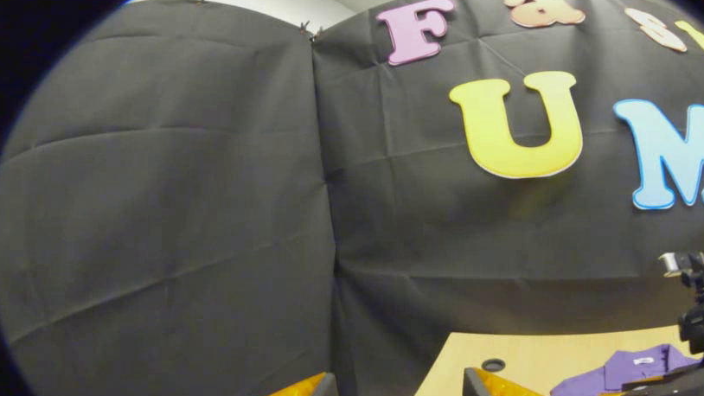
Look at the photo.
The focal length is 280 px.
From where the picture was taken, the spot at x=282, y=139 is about 95.0 cm away.
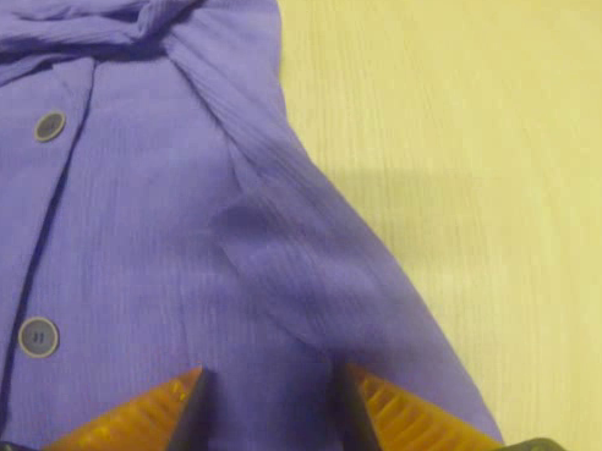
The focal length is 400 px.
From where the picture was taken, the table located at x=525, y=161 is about 19.5 cm away.
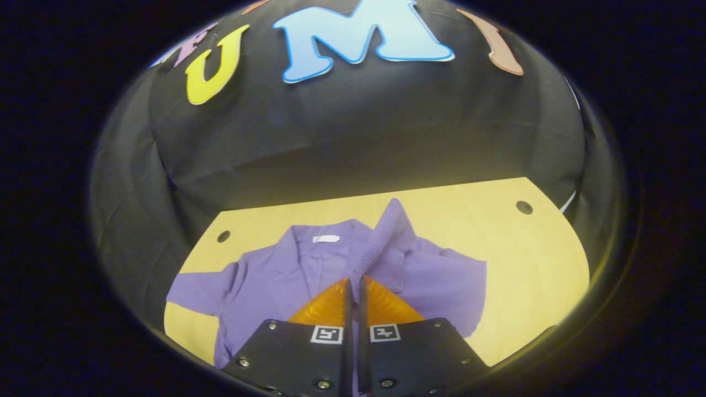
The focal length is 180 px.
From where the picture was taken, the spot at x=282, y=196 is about 51.4 cm away.
